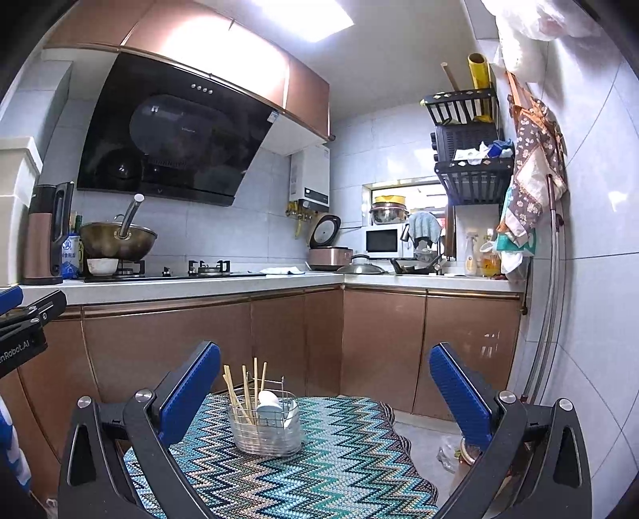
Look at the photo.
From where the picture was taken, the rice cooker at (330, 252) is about 1.705 m away.
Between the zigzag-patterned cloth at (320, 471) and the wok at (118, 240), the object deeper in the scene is the wok.
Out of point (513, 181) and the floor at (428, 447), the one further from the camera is the floor at (428, 447).
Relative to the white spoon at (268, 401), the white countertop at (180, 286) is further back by 0.220 m.
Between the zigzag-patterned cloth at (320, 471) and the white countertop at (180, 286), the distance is 0.581 m.
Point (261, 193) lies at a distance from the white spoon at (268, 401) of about 1.420 m.
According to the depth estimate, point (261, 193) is 1.545 m from the camera.
